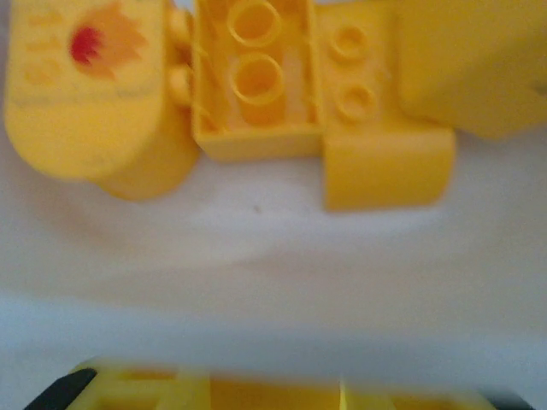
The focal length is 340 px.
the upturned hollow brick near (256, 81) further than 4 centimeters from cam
yes
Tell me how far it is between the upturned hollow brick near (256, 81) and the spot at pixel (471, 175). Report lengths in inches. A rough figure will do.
Just about 3 inches.
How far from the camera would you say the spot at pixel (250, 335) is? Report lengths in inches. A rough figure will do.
I'd estimate 4 inches.
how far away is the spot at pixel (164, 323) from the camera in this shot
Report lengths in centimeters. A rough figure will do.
10 centimeters or so.
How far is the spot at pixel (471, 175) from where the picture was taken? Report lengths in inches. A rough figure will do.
The spot at pixel (471, 175) sits about 4 inches away.
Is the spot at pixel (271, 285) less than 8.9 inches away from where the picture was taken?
yes
